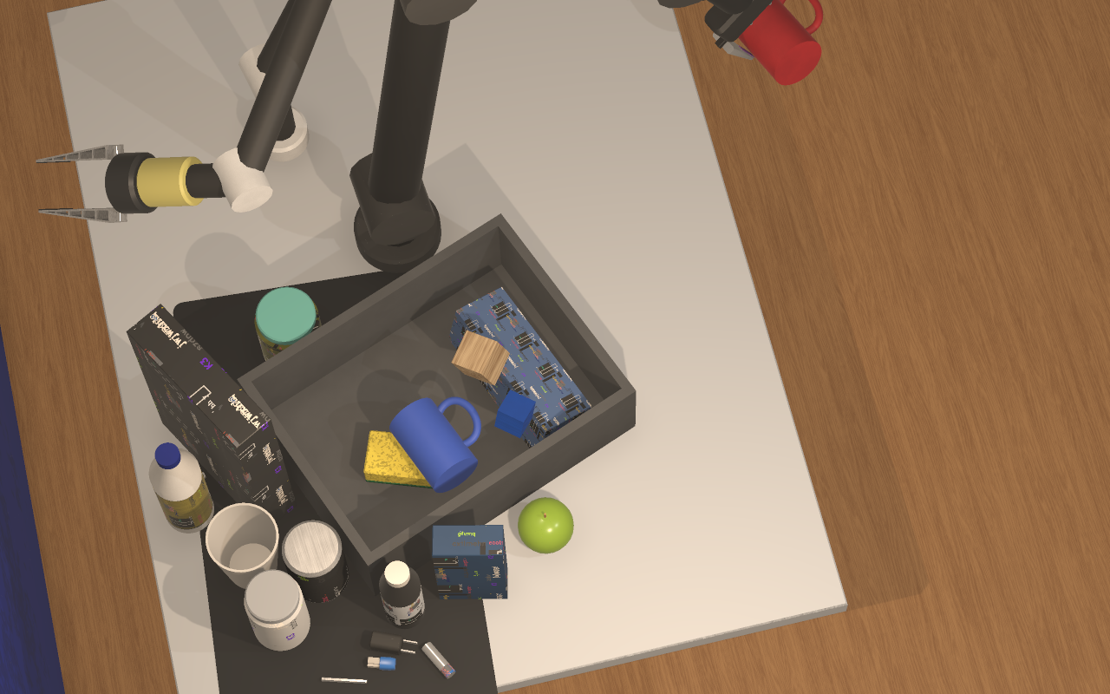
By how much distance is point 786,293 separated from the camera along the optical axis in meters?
4.372

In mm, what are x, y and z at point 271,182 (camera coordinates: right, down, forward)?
(-379, -220, 3781)

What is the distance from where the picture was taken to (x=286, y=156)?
12.391 ft

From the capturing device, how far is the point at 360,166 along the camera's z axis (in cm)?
362.1

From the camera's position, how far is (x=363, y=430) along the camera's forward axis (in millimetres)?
3635

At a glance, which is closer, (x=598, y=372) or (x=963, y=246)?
(x=598, y=372)

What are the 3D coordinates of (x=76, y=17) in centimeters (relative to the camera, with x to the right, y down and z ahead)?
(-65.7, -45.2, 388.5)

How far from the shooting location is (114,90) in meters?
3.840

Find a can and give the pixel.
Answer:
(316, 560)

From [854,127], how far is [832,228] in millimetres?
182

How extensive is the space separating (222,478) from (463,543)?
0.356m

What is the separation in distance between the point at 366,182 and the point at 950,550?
1141 mm

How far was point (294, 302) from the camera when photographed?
358.6cm

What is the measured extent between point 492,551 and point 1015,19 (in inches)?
63.63

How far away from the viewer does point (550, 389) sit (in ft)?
11.711

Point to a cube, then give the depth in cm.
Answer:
(480, 357), 352.7 cm

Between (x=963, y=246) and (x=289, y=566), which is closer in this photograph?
(x=289, y=566)

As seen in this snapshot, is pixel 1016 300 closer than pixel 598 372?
No

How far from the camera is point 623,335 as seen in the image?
12.091 feet
